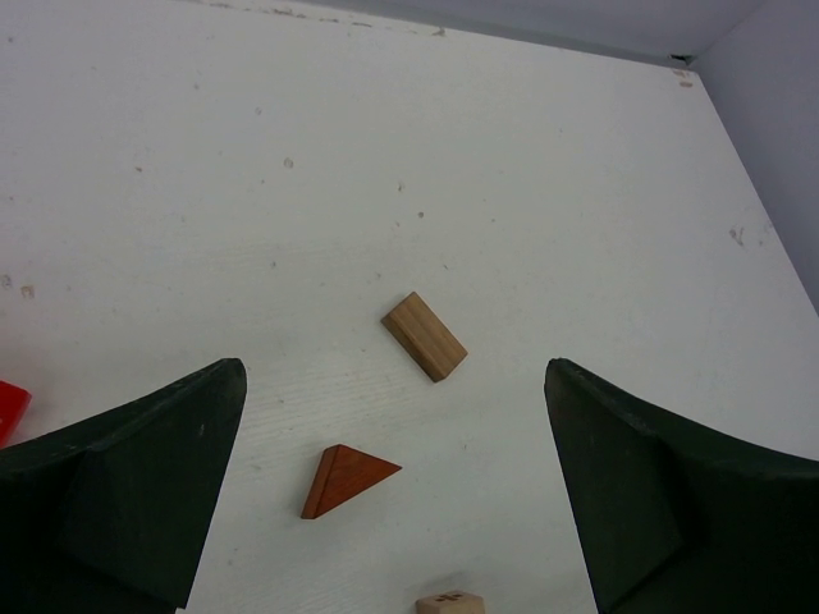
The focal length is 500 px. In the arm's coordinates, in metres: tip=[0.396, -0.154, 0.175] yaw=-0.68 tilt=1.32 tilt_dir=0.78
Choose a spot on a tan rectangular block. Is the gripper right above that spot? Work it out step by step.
Tan rectangular block: pixel (425, 335)
Going straight down, the gripper lands at: (280, 472)
Error right in the image ~ 0.087 m
Error up in the image ~ 0.096 m
Image right, in the arm's axes = (cos(yaw), sin(yaw)) = (cos(-0.68), sin(-0.68)) = (0.778, -0.629)
Image up, in the arm's axes = (-sin(yaw), cos(yaw)) = (0.629, 0.778)
Move = error right * image right + error up * image up = 0.087 * (0.778, -0.629) + 0.096 * (0.629, 0.778) = (0.128, 0.020) m
Goal = tip + move = (0.396, -0.154) + (0.128, 0.020) = (0.524, -0.134) m
Length of the move = sqrt(0.128**2 + 0.020**2) = 0.130 m
Lined up (within 0.02 m)? 0.130 >= 0.02, so no
